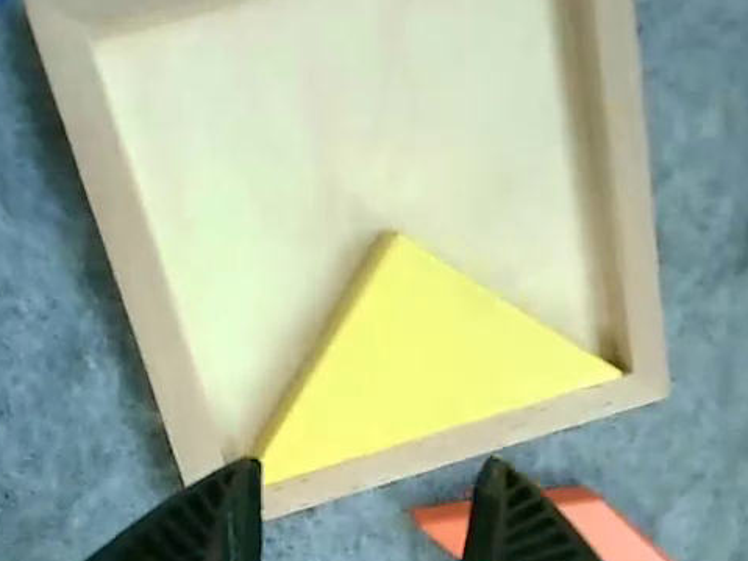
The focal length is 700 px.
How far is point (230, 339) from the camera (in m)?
0.16
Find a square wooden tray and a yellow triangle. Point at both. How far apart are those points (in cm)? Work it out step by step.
Square wooden tray: at (264, 121), depth ~ 15.1 cm
Yellow triangle: at (423, 353), depth ~ 16.2 cm
Offset in the image plane ~ 6.2 cm
Depth offset = 16.2 - 15.1 = 1.1 cm
Straight-line distance = sqrt(offset in the image plane**2 + depth offset**2) = sqrt(6.2**2 + 1.1**2) = 6.3 cm
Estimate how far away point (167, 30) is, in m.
0.14
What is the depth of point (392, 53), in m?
0.15
